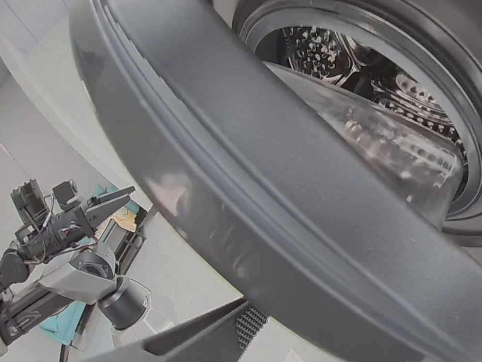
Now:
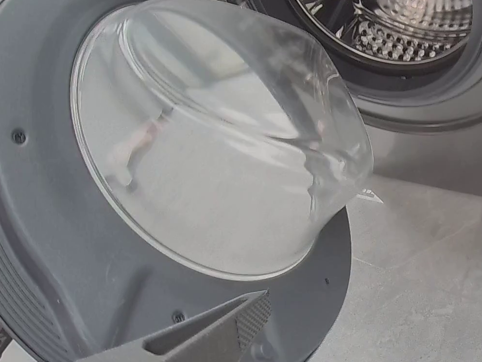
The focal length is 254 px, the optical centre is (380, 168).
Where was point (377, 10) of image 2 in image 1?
[396, 89]
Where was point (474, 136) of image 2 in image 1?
[475, 251]
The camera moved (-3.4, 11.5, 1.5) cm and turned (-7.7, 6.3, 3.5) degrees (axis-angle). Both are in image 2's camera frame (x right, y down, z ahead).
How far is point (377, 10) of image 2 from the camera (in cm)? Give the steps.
Same point in image 1: (396, 89)
Lens distortion: too large to triangulate
Estimated depth ≈ 55.7 cm
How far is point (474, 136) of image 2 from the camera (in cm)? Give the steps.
Same point in image 1: (475, 251)
Lens distortion: too large to triangulate
Estimated depth ≈ 36.9 cm
